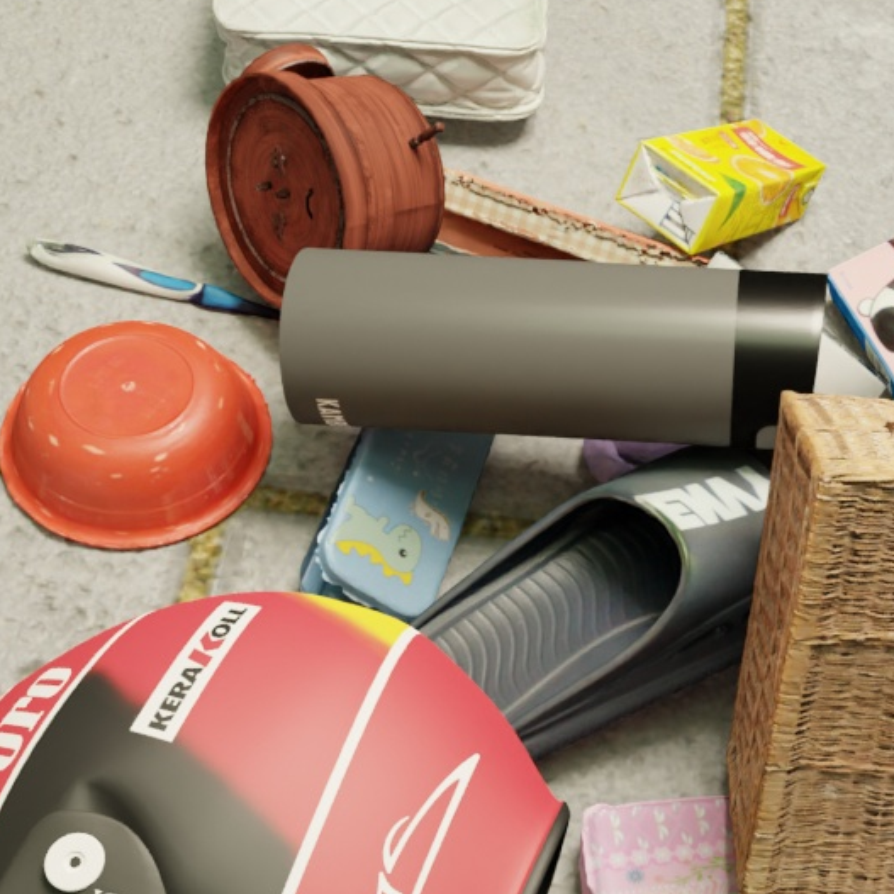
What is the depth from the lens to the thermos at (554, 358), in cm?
71.9
